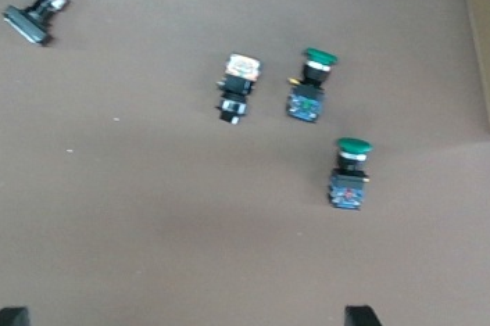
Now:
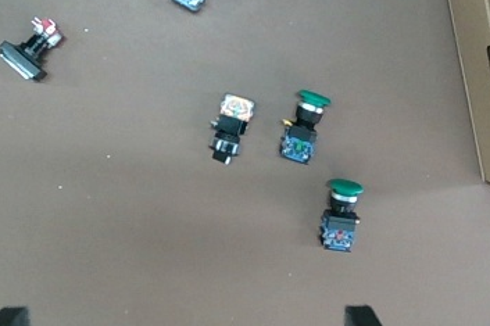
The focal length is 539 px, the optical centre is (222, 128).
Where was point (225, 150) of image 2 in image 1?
[232, 110]
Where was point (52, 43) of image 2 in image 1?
[56, 7]
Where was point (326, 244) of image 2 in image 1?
[335, 203]
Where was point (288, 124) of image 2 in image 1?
[294, 82]
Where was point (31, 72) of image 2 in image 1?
[37, 36]
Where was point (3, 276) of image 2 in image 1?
[17, 239]
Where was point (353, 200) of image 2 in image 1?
[361, 158]
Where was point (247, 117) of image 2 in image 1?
[254, 76]
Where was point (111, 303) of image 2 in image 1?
[123, 263]
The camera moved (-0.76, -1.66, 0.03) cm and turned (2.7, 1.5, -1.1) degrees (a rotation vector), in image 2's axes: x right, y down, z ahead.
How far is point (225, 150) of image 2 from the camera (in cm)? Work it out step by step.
Match in image 1: (232, 110)
Lens distortion: small
With the camera's turn undone = (232, 110) rotated by (-2.7, -1.5, 1.1) degrees = (218, 135)
Shift in y = 135 - 150 = -15 px
Pixels from centre = 135 - 128 = 7 px
Depth = (focal length * move down - pixels from centre * move ahead) / shift = (539 * (-1.66) - 7 * 0.03) / (-15) = (-894.74 - 0.21) / (-15) = -894.95 / (-15) = 59.7 cm
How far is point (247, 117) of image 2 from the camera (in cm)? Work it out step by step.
Match in image 1: (254, 76)
Lens distortion: small
With the camera's turn undone = (254, 76) rotated by (-2.7, -1.5, 1.1) degrees = (241, 102)
Shift in y = 102 - 117 = -15 px
Pixels from centre = 102 - 128 = -26 px
Depth = (focal length * move down - pixels from centre * move ahead) / shift = (539 * (-1.66) - (-26) * 0.03) / (-15) = (-894.74 - (-0.78)) / (-15) = -893.96 / (-15) = 59.6 cm
